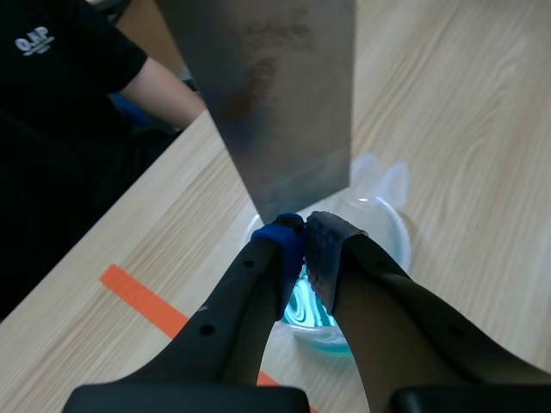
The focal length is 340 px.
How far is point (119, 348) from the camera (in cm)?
27.9
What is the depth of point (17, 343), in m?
0.309
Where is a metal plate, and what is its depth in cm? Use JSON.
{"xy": [269, 62], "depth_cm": 8.4}
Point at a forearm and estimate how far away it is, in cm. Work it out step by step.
Pixel: (156, 89)
Edge pixels: (151, 114), (179, 80)
Size in pixels = √((179 - 151)² + (114 - 80)²) = 44 px
Real size ≈ 8.6 cm
Distance from the camera = focal length · real size / size in pixels = 340 · 8.6 / 44 = 66.5 cm
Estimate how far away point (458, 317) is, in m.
0.070
